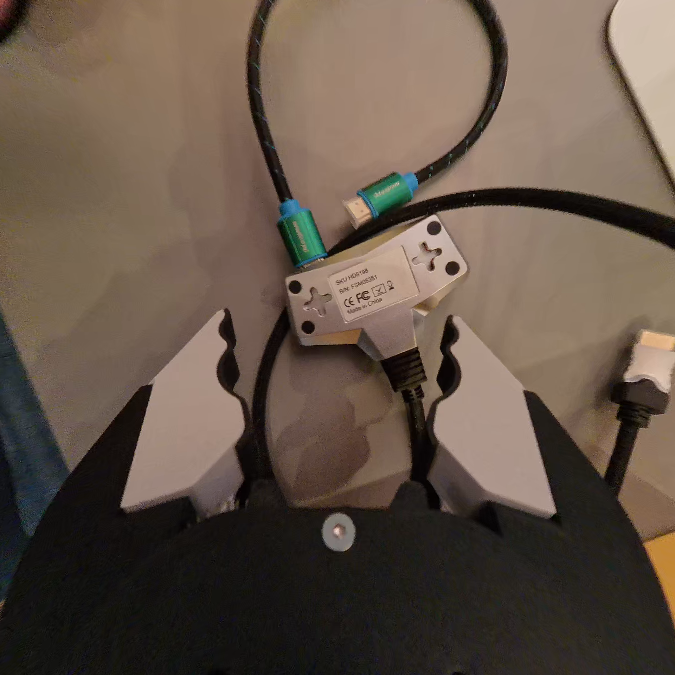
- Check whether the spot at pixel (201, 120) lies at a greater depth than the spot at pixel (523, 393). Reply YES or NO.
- YES
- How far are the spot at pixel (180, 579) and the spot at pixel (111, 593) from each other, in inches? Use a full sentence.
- The spot at pixel (111, 593) lies at a distance from the spot at pixel (180, 579) of about 0.5 inches.
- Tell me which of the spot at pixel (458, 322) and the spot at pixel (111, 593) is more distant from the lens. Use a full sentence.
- Given the spot at pixel (458, 322) and the spot at pixel (111, 593), the farther one from the lens is the spot at pixel (458, 322).
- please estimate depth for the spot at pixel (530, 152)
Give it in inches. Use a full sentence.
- From the viewpoint of this photo, the spot at pixel (530, 152) is 6.9 inches away.
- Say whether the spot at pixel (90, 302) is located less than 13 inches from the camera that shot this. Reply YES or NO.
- YES
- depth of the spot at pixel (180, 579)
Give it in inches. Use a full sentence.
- The camera is separated from the spot at pixel (180, 579) by 1.7 inches.
